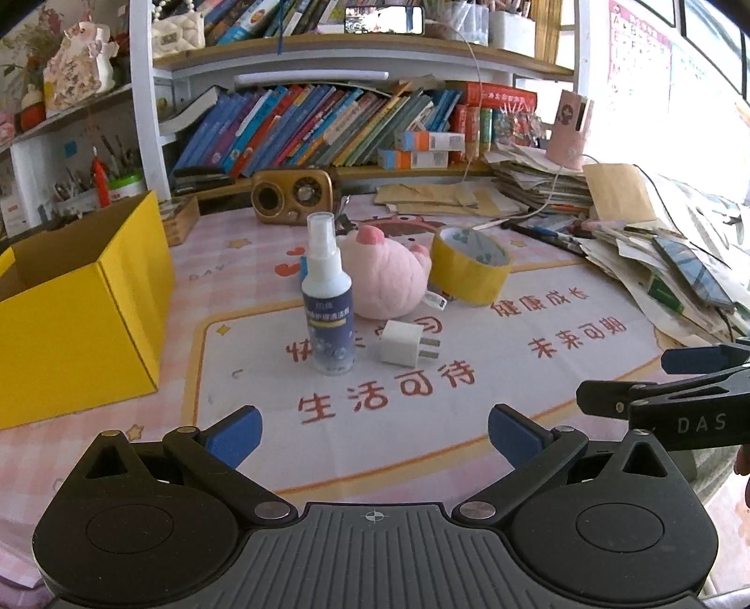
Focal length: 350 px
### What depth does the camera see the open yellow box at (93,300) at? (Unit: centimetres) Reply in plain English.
In this image, the depth of the open yellow box at (93,300) is roughly 17.4 centimetres.

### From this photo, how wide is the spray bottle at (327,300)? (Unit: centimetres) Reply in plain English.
From the image, the width of the spray bottle at (327,300) is estimated at 3.2 centimetres.

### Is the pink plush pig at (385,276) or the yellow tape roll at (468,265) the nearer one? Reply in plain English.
Between the pink plush pig at (385,276) and the yellow tape roll at (468,265), the one that comes first in depth is the pink plush pig.

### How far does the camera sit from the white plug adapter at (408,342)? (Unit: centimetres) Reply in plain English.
The white plug adapter at (408,342) sits 25.6 centimetres from the camera.

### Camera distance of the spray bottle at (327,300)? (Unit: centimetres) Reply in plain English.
From where the picture was taken, the spray bottle at (327,300) is about 22.1 centimetres away.

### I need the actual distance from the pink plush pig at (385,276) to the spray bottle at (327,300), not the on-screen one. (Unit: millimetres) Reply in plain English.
The pink plush pig at (385,276) and the spray bottle at (327,300) are 63 millimetres apart.

